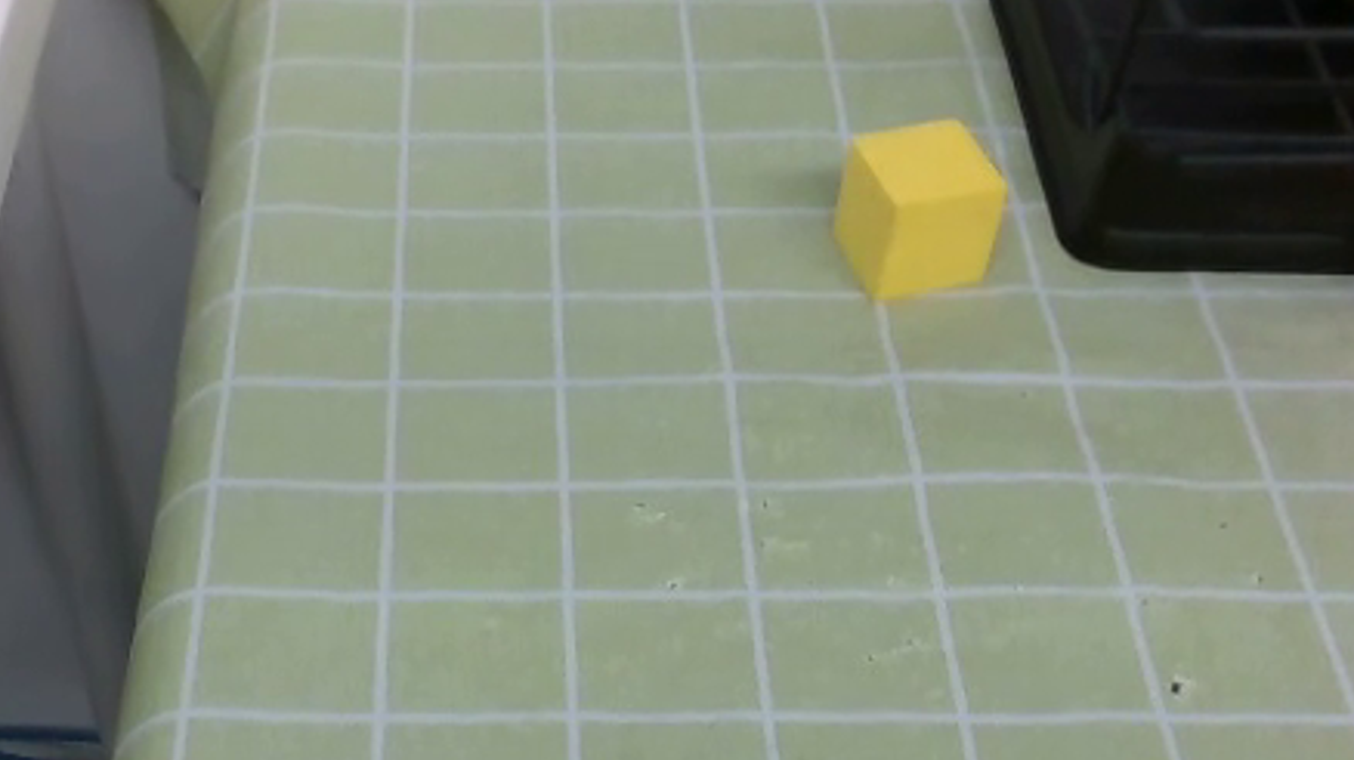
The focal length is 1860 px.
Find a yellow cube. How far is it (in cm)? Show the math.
Pixel: (919, 217)
Endpoints: (837, 223), (1001, 195)
Apparent size = √((1001 - 837)² + (223 - 195)²) = 166 px
Real size ≈ 5.2 cm
Depth = focal length · real size / apparent size = 1860 · 5.2 / 166 = 58.3 cm
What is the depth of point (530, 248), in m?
0.610
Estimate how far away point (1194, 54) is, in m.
0.621
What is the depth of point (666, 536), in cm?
52.0
